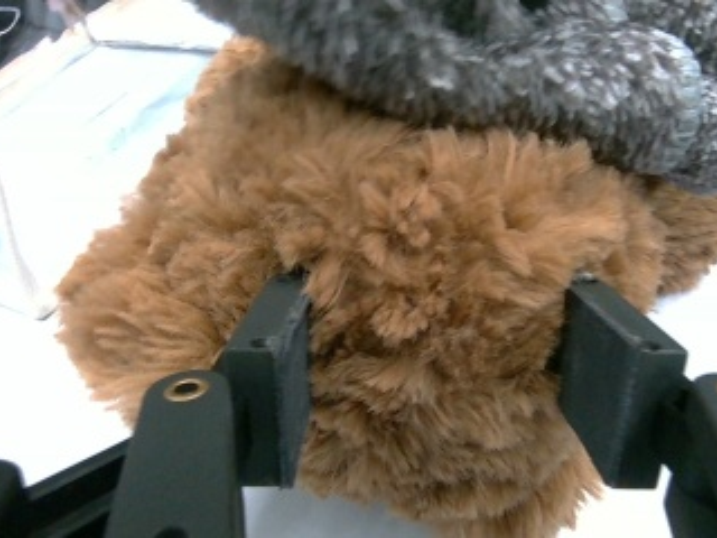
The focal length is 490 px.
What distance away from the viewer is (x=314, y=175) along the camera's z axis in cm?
8.8

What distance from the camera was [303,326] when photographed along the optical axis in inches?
3.22

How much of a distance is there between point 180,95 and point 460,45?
297 mm

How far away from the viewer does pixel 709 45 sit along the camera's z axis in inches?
4.42

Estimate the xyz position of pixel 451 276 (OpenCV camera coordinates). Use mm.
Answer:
(19, 2, 97)

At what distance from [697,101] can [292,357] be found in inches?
4.11

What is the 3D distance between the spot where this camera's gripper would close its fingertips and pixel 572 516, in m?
0.06

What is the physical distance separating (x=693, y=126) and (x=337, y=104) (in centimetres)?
8.1

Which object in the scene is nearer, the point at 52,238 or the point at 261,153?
the point at 261,153

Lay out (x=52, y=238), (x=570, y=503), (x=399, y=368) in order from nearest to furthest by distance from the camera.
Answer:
(x=399, y=368), (x=570, y=503), (x=52, y=238)

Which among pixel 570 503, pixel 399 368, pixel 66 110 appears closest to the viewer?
pixel 399 368

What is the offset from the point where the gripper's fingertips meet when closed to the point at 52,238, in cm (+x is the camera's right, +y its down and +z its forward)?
(-17.7, -2.3, 15.2)

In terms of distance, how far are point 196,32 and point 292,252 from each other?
38.3cm

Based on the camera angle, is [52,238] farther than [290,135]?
Yes

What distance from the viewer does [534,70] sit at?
9.9 centimetres

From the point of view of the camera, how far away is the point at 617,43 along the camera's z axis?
0.330 ft

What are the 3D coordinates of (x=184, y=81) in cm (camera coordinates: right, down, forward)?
(-12.5, -13.5, 35.9)

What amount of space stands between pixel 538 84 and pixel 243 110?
61mm

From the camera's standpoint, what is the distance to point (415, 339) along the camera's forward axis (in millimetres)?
94

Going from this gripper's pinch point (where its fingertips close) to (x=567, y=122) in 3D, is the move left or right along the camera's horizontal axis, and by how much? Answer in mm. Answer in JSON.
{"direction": "right", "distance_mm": 29}

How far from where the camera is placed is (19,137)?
334 millimetres

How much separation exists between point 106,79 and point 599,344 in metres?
0.41

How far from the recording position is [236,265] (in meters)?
0.09

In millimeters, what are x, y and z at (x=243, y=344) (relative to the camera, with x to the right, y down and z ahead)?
(-16, 11, 71)

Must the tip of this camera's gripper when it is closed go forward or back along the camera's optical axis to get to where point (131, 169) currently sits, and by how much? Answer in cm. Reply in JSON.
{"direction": "forward", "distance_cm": 18.4}

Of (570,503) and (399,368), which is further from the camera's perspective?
(570,503)

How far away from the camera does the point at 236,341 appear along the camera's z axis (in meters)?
0.07
